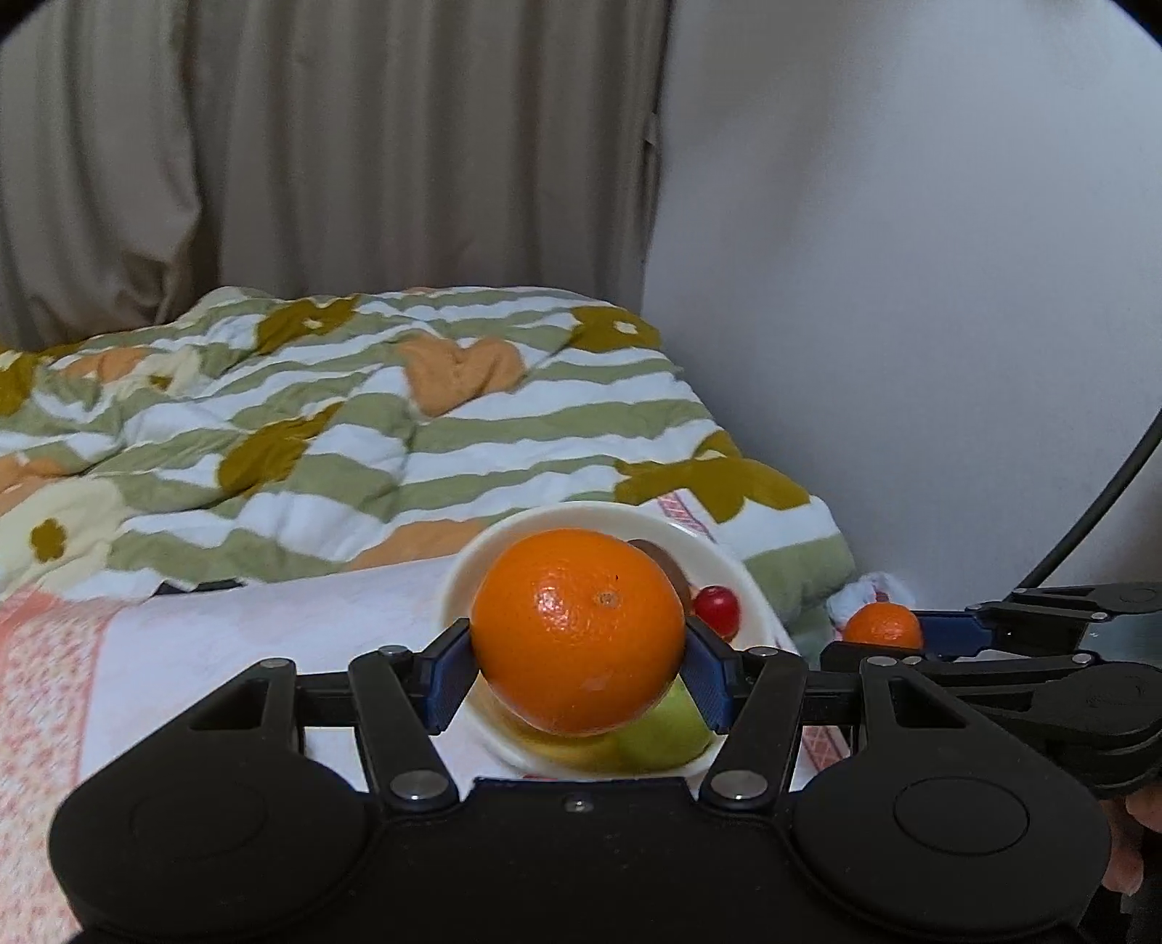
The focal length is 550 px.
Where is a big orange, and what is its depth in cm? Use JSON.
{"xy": [579, 630], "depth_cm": 12.1}
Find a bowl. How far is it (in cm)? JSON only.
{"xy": [526, 749], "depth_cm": 24.8}
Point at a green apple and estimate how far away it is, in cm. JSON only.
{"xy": [672, 732], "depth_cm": 24.3}
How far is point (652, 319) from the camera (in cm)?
130.9
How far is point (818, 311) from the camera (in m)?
0.791
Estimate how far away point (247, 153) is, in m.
0.856
